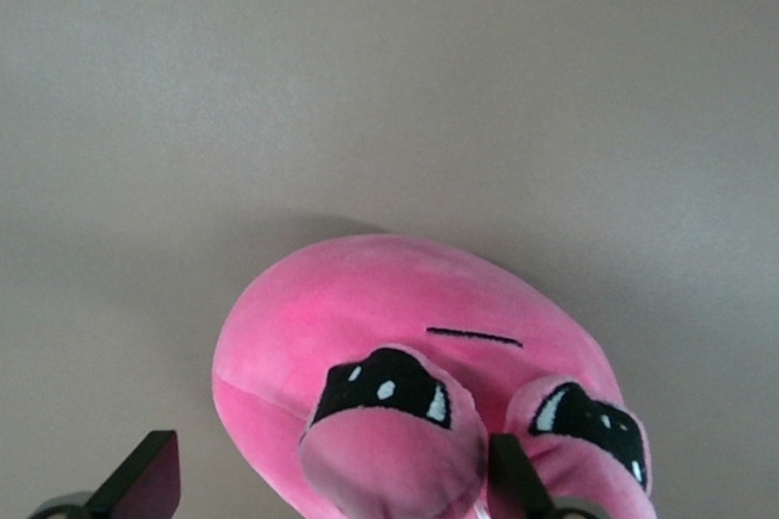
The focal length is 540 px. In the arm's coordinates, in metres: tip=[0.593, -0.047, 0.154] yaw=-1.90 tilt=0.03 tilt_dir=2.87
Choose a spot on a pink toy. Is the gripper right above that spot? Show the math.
Pink toy: pixel (390, 325)
Spot straight below the gripper: (332, 465)
Error right in the image ~ 0.020 m
Error up in the image ~ 0.035 m
Image right, in the arm's axes = (cos(yaw), sin(yaw)) = (cos(-1.90), sin(-1.90)) = (-0.323, -0.946)
Image up, in the arm's axes = (-sin(yaw), cos(yaw)) = (0.946, -0.323)
Move = error right * image right + error up * image up = 0.020 * (-0.323, -0.946) + 0.035 * (0.946, -0.323) = (0.027, -0.030) m
Goal = tip + move = (0.593, -0.047) + (0.027, -0.030) = (0.620, -0.077) m
Distance to move = sqrt(0.027**2 + (-0.030)**2) = 0.040 m
Lined up (within 0.02 m)? 0.040 >= 0.02, so no
